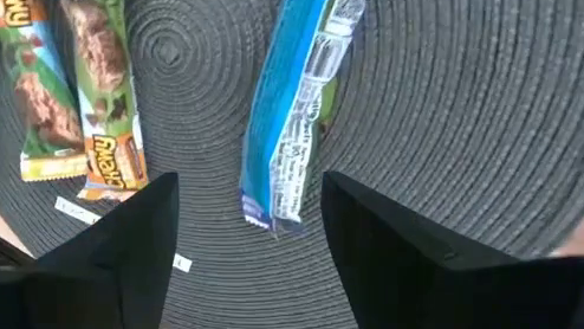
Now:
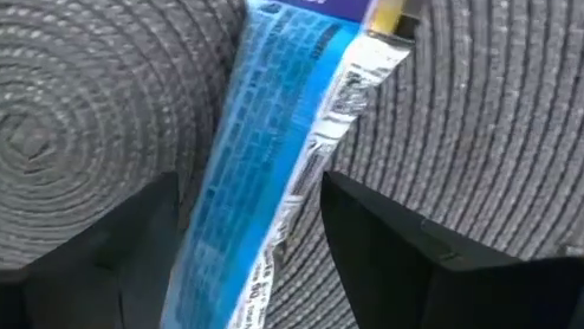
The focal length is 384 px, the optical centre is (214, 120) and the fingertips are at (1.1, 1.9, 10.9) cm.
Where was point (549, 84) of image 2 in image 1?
[547, 1]
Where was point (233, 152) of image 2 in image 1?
[277, 47]
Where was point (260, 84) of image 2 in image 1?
[292, 4]
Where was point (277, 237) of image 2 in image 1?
[308, 111]
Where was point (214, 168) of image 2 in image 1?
[267, 59]
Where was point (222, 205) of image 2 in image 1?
[272, 82]
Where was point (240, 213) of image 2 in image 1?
[279, 87]
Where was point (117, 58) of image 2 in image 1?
[218, 1]
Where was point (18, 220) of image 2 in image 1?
[160, 106]
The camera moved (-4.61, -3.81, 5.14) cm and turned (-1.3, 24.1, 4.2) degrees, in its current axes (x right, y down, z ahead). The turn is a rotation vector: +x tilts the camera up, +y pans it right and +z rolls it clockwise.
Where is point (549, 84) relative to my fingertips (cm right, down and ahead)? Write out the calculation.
Same point in image 1: (547, 1)
Lens distortion: small
Without the rotation = (547, 1) rotated by (1.3, -24.1, -4.2) degrees = (324, 3)
Parallax in x = 324 − 549 = -225 px
Pixels from centre = 324 − 214 = 110 px
Depth = (focal length × move right − pixels from centre × move ahead) / parallax = (384 × (-4.61) − 110 × 5.14) / (-225) = (-1770.24 − 565.4) / (-225) = -2335.64 / (-225) = 10.4 cm
Right of the camera = (x − centre x) × depth / focal length = (549 − 214) × 10.4 / 384 = 9.1 cm
Down from the camera = (y − centre y) × depth / focal length = (84 − 120) × 10.4 / 384 = -1.0 cm
Offset = (right, down, depth) − fingertips = (9.1, -1.0, 10.4) − (1.1, 1.9, 10.9) = (8.0, -2.9, -0.5) cm
Would the fingertips close on that exact spot? no
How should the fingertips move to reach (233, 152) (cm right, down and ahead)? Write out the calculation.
Same point in image 1: (277, 47)
Lens distortion: small
Without the rotation = (277, 47) rotated by (1.3, -24.1, -4.2) degrees = (107, 38)
Parallax in x = 107 − 233 = -126 px
Pixels from centre = 107 − 214 = -107 px
Depth = (focal length × move right − pixels from centre × move ahead) / parallax = (384 × (-4.61) − (-107) × 5.14) / (-126) = (-1770.24 − (-549.98)) / (-126) = -1220.26 / (-126) = 9.7 cm
Right of the camera = (x − centre x) × depth / focal length = (233 − 214) × 9.7 / 384 = 0.5 cm
Down from the camera = (y − centre y) × depth / focal length = (152 − 120) × 9.7 / 384 = 0.8 cm
Offset = (right, down, depth) − fingertips = (0.5, 0.8, 9.7) − (1.1, 1.9, 10.9) = (-0.6, -1.1, -1.2) cm
Would the fingertips close on that exact spot? maybe
